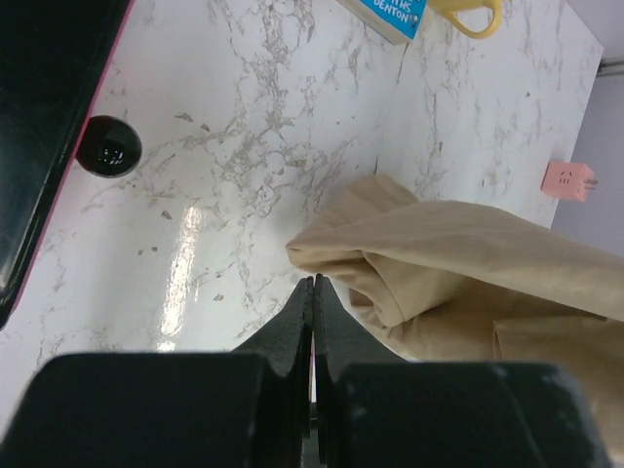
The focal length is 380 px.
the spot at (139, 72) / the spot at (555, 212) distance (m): 0.86
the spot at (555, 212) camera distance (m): 0.84
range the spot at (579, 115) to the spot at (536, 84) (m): 0.19
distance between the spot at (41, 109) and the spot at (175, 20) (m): 0.23
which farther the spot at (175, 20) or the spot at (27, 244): spot at (175, 20)
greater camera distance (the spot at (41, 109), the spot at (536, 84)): spot at (536, 84)
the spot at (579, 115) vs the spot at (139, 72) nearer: spot at (139, 72)
